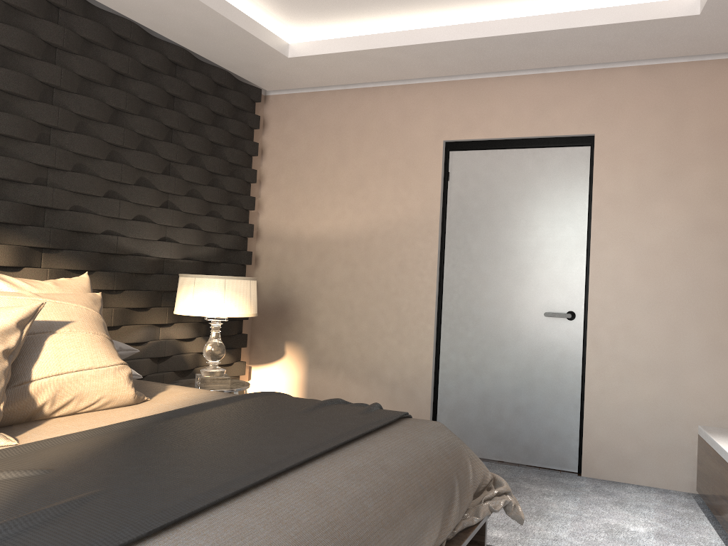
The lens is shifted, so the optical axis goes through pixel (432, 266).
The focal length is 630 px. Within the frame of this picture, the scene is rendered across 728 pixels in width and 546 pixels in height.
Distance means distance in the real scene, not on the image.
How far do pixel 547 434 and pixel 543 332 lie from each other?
25.0 inches

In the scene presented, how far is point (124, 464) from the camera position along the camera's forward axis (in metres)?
1.51

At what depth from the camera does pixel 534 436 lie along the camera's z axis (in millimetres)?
3954

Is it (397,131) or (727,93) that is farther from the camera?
(397,131)

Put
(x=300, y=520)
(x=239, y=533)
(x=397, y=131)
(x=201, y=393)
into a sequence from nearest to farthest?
(x=239, y=533)
(x=300, y=520)
(x=201, y=393)
(x=397, y=131)

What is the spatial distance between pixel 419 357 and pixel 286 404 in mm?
1946

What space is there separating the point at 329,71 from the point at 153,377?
2.23 metres

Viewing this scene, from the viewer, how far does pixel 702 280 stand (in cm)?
360

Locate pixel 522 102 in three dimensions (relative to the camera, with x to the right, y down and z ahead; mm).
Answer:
(578, -1064, 4037)

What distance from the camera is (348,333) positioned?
441cm

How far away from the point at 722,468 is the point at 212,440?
2439 mm

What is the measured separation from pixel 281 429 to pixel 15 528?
852 millimetres

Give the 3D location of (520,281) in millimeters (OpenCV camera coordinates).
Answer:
(568, 97, 4037)

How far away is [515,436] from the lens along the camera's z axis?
13.1 feet

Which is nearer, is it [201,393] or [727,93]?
[201,393]

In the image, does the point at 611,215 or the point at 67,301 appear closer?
the point at 67,301

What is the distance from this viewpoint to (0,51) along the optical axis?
282 cm

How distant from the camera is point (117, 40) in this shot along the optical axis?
3429 mm

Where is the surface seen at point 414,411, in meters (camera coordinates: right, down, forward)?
(-0.13, 0.98, 4.20)

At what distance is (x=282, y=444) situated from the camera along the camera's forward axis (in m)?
1.79

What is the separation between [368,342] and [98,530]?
3.19 m

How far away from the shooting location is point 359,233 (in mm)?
4420

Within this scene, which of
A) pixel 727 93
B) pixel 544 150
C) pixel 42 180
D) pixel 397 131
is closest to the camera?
pixel 42 180
